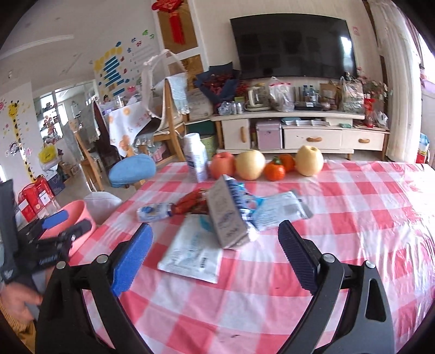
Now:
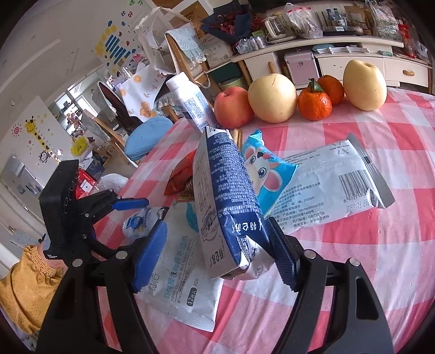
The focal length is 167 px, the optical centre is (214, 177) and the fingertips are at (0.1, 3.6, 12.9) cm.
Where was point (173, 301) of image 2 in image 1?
[190, 266]
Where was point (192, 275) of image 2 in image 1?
[203, 251]
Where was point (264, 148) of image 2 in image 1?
[246, 191]
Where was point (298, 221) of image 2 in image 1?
[264, 224]
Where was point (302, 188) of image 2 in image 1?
[266, 210]
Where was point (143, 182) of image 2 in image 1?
[145, 204]
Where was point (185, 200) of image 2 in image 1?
[196, 213]
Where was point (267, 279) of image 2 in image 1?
[252, 250]
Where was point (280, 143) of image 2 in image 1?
[252, 191]
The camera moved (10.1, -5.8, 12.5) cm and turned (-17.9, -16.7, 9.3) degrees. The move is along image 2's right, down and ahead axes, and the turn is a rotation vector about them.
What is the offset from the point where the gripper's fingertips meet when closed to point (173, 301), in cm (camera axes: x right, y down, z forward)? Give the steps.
Match in image 1: (190, 266)
Lens distortion: too large to triangulate
Estimated depth ≈ 12.2 cm
Right of the camera ≈ -3.9 cm
Down from the camera ≈ 11.7 cm
Offset = (right, down, depth) - fingertips = (-3.9, 11.7, 12.2) - (0.1, 3.6, 12.9) = (-4.0, 8.1, -0.7) cm
Would the fingertips close on that exact spot? no
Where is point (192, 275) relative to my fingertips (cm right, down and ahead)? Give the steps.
Match in image 1: (203, 251)
Lens distortion: significant, but it mostly cancels in the depth
Corrected for the turn = (203, 251) rotated by (17.9, 16.7, -9.3) degrees = (259, 193)
Disparity in y = 193 - 275 = -82 px
Pixels from centre = 193 - 177 = 16 px
Depth = (focal length × move down - pixels from centre × move ahead) / disparity = (167 × (-5.8) - 16 × 12.5) / (-82) = (-968.6 - 200) / (-82) = -1168.6 / (-82) = 14.3 cm
Right of the camera ≈ -2.2 cm
Down from the camera ≈ 9.7 cm
Offset = (right, down, depth) - fingertips = (-2.2, 9.7, 14.3) - (0.1, 3.6, 12.9) = (-2.3, 6.1, 1.4) cm
Would the fingertips close on that exact spot? no
